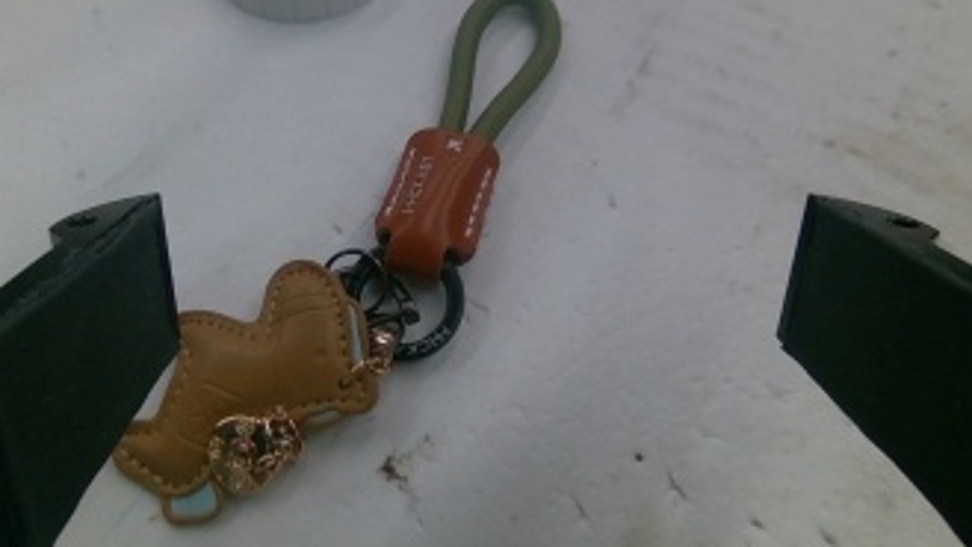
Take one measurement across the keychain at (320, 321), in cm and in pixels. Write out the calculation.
Actual size ≈ 12.4 cm
Edge pixels: (157, 495), (510, 120)
Size in pixels = √((510 - 157)² + (495 - 120)²) = 515 px
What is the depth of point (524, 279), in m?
0.15
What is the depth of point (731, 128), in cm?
18.1
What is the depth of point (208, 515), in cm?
12.6
